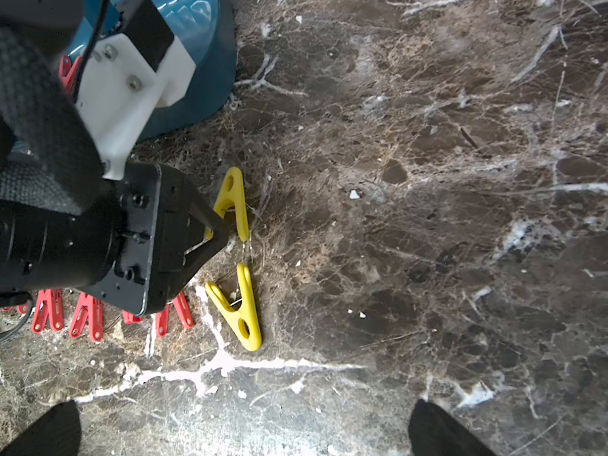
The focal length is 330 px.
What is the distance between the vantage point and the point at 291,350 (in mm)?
240

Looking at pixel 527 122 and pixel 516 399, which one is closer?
pixel 516 399

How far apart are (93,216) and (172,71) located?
9.0cm

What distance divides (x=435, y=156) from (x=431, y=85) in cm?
5.0

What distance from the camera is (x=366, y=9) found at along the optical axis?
0.283 meters

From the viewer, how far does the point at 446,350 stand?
224mm

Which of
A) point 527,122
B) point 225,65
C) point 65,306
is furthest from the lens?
point 65,306

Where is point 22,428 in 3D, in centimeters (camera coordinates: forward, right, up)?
(27.1, -26.4, -17.6)

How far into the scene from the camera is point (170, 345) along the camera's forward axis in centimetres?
25.9

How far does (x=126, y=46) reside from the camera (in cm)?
14.8

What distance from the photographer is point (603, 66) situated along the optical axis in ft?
0.787

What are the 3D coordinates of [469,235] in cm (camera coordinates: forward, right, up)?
(23.5, 10.1, -0.4)

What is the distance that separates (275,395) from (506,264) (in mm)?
166

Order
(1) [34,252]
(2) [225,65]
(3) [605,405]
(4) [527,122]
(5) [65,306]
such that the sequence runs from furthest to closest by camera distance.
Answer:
(5) [65,306], (2) [225,65], (4) [527,122], (3) [605,405], (1) [34,252]

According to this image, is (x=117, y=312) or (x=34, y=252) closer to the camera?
(x=34, y=252)

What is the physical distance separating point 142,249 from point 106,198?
0.095 feet

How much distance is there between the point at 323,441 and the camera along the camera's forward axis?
0.225 meters

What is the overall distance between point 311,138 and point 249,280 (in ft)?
0.377

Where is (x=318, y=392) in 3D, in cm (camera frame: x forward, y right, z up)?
(23.2, 0.7, -10.3)

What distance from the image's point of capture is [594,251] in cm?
22.1

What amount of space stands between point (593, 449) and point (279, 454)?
16.9cm

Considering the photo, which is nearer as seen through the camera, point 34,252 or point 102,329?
point 34,252

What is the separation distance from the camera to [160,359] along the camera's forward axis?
0.847ft
